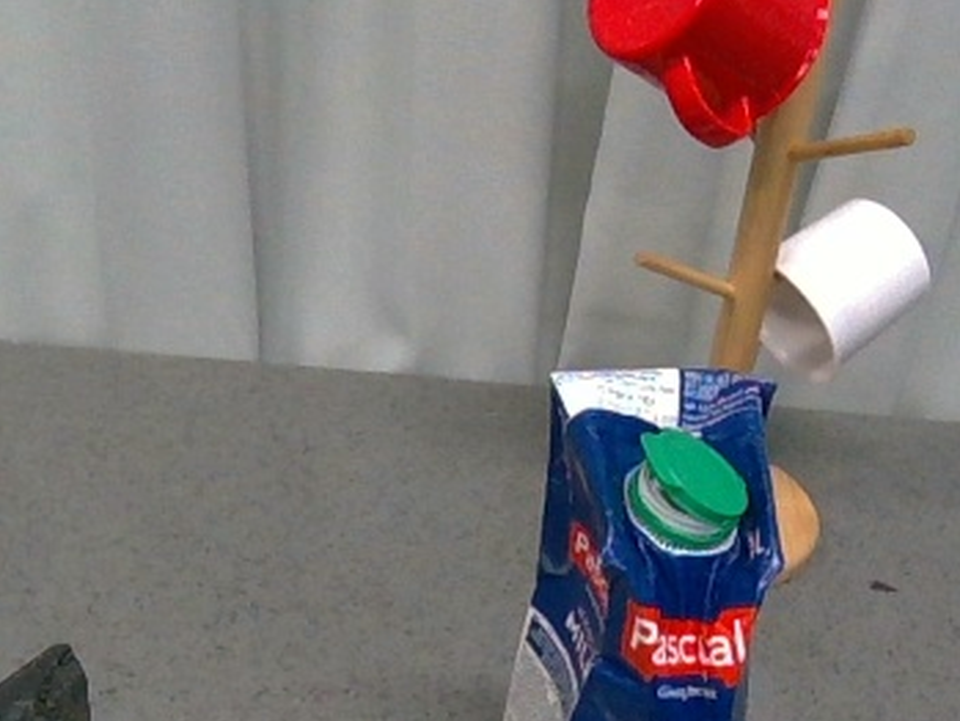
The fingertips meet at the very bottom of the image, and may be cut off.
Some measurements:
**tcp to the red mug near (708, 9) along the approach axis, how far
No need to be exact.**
Approx. 14 in.

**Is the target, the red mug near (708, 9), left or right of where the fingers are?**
Looks like right.

